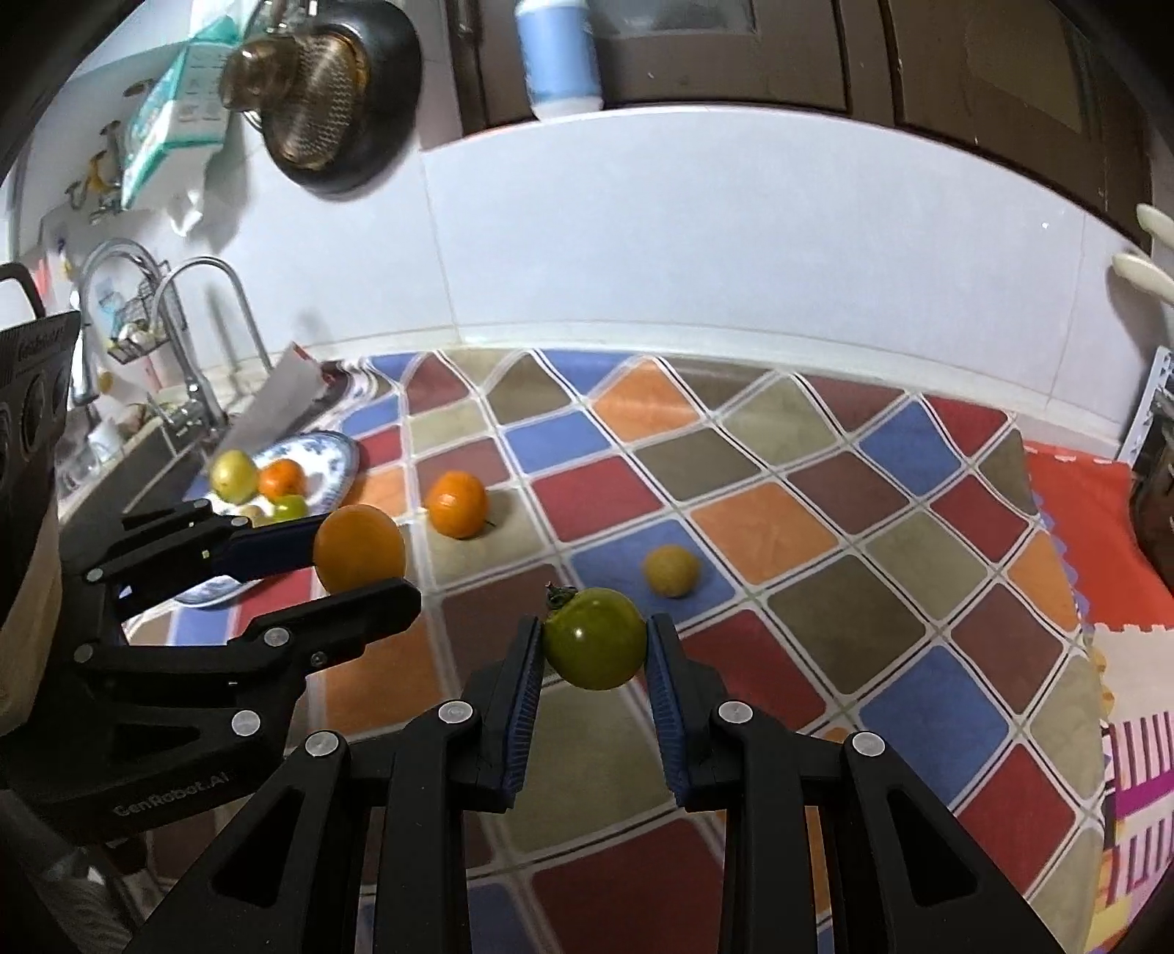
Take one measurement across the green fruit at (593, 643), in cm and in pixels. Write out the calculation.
True size: about 2.7 cm
Endpoints: (590, 690), (598, 588)
Apparent size = sqrt((598 - 590)^2 + (690 - 588)^2) = 102 px
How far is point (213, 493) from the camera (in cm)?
34.0
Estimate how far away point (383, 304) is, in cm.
42.2
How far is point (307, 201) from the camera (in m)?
0.345
